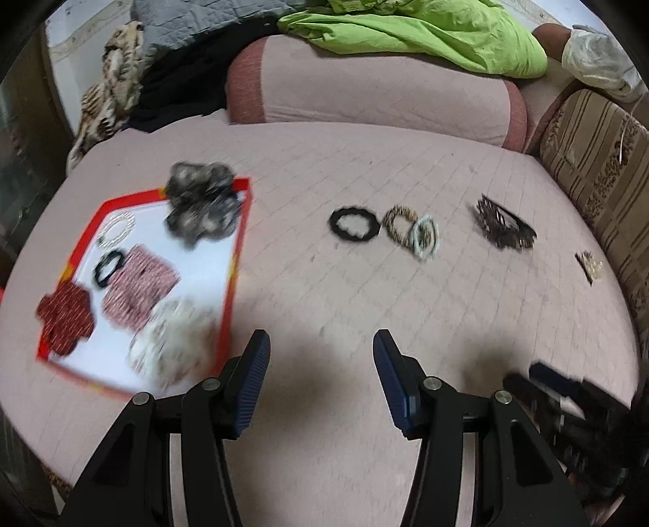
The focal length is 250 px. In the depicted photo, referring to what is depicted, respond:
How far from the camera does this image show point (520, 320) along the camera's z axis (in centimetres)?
21.5

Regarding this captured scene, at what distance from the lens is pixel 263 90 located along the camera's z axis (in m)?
0.43

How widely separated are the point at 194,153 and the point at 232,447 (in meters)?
0.47

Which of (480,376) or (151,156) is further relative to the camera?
(151,156)

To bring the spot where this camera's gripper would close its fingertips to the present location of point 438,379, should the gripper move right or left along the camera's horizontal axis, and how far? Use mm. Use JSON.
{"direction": "right", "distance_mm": 41}

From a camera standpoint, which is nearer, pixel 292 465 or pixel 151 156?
pixel 292 465

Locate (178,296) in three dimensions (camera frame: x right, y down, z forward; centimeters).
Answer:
(-14.3, 2.5, 21.7)

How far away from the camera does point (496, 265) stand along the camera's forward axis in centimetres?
26.0

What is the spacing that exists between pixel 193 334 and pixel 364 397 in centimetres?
14.1

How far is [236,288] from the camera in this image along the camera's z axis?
0.23 m

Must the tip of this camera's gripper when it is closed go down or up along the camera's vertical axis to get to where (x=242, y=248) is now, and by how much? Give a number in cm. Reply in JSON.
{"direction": "up", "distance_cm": 6.0}

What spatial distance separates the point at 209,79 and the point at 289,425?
692 millimetres

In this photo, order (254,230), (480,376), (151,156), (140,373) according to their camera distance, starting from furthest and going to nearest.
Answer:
(151,156), (254,230), (480,376), (140,373)

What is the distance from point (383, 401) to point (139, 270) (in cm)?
25.1

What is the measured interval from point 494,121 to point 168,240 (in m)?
0.74

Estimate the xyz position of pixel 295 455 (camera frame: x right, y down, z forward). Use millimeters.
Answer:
(-20, 138, 149)

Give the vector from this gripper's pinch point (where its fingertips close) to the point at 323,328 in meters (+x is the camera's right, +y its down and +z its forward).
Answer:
(0.001, 0.015, 0.084)

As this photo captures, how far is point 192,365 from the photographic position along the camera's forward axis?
15.4 centimetres

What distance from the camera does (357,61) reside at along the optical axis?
390mm

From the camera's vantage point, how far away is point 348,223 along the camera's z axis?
28.7 centimetres

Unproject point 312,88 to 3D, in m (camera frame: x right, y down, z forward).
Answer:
(-0.021, -0.392, 0.430)

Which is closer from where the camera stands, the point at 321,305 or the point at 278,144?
the point at 321,305

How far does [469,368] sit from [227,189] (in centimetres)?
31.5

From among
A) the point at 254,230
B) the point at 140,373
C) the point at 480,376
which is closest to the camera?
the point at 140,373

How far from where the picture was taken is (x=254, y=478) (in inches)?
5.32

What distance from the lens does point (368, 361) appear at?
197 mm

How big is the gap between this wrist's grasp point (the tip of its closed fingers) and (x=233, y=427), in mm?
74
